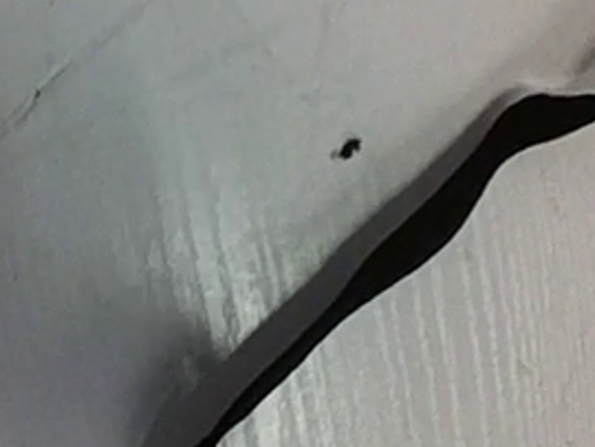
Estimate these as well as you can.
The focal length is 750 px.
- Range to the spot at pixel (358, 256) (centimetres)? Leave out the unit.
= 14.2
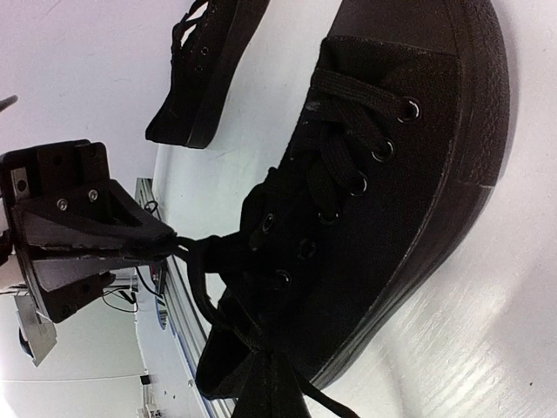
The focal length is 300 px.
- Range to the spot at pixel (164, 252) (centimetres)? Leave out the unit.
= 12.0
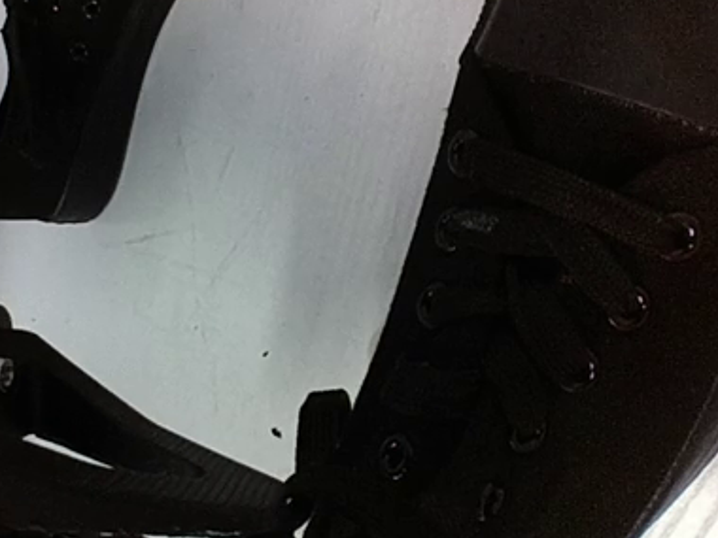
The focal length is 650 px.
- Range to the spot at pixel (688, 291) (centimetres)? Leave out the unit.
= 11.4
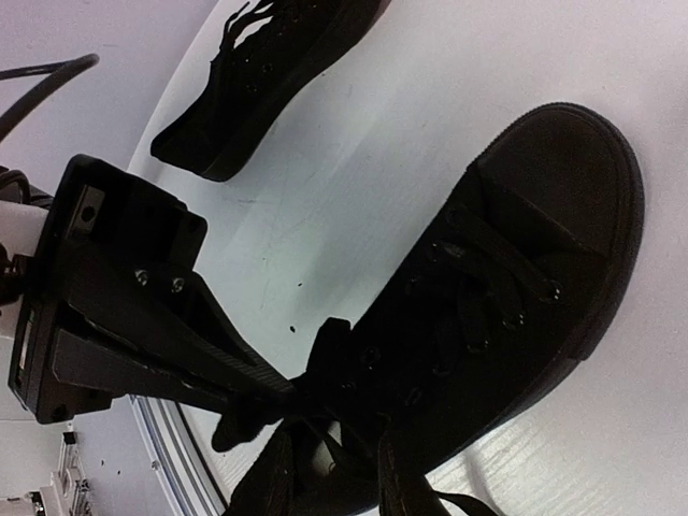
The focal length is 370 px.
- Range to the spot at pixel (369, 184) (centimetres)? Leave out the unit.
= 22.4
